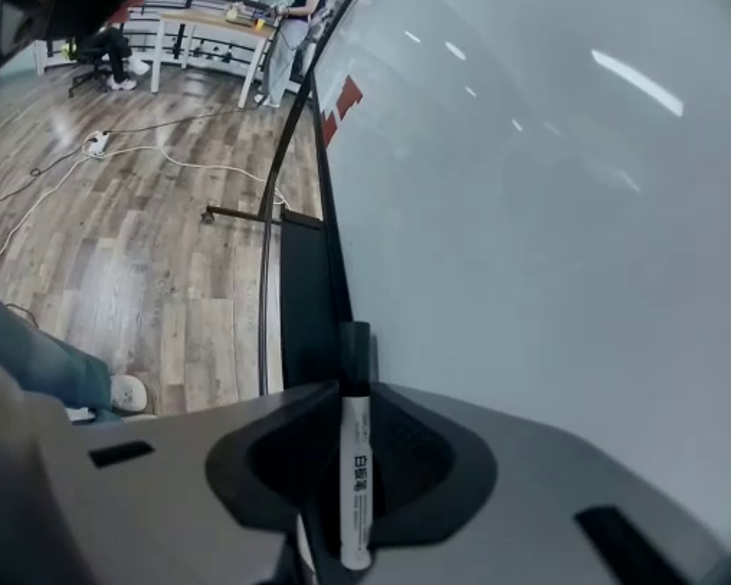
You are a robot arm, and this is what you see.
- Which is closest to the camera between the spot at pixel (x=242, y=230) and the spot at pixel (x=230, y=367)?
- the spot at pixel (x=230, y=367)
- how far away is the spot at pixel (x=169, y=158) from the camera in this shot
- 985 millimeters
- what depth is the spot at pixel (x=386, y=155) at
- 141 millimeters
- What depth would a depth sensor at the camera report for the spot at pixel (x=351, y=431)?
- 108 millimeters
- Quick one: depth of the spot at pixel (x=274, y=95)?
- 1905 millimeters
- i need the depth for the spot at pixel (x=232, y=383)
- 767 millimeters
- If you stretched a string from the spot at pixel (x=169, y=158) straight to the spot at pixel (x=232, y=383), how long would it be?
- 1498 millimeters
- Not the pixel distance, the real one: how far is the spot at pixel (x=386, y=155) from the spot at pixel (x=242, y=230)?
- 1218 millimeters
